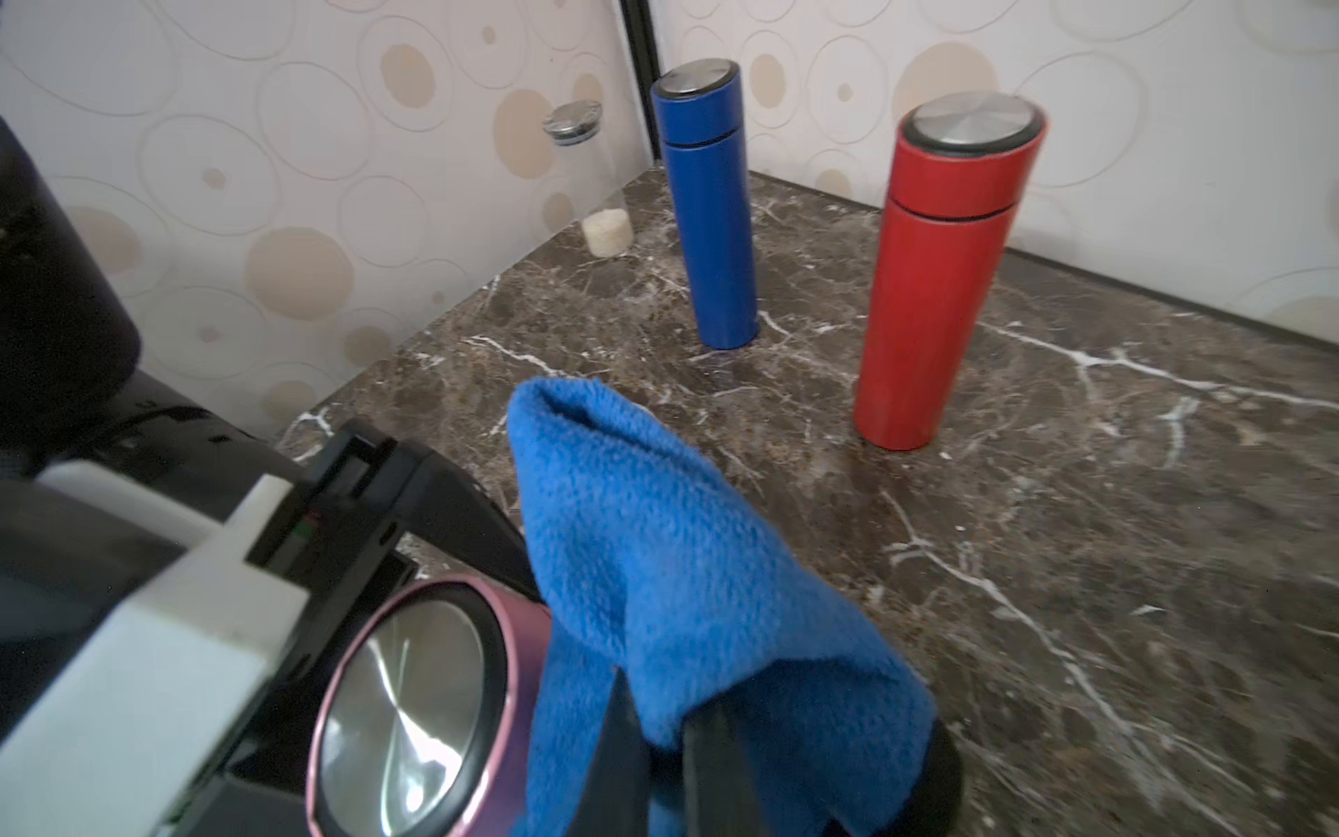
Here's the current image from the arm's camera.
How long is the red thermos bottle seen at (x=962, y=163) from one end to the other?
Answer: approx. 221 millimeters
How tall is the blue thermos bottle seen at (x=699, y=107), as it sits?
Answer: approx. 222 millimeters
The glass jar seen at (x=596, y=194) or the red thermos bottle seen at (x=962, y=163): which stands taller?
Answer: the red thermos bottle
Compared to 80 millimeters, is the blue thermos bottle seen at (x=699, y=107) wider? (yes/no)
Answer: no
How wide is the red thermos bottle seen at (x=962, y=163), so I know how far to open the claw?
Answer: approx. 61 millimeters
